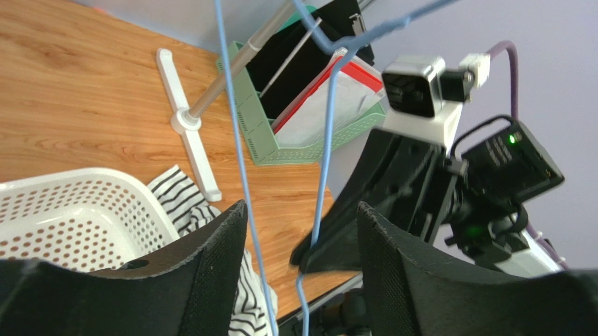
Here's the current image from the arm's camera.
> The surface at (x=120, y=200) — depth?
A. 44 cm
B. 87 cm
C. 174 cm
A
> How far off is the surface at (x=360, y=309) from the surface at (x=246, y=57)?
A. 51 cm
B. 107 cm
A
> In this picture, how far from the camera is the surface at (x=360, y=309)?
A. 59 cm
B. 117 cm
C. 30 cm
A
